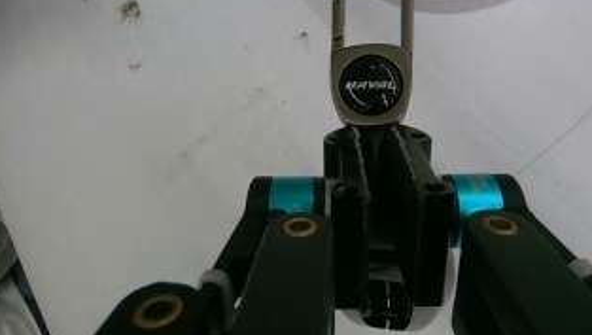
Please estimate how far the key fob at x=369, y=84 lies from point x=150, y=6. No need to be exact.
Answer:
0.28 meters
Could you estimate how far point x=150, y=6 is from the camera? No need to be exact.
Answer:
0.34 meters
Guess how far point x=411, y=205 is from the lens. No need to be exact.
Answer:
0.08 meters
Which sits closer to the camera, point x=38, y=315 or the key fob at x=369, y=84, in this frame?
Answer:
The key fob at x=369, y=84
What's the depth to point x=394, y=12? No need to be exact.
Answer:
0.27 meters
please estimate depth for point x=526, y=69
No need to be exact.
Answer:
0.24 meters
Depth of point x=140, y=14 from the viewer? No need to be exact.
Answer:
0.34 meters
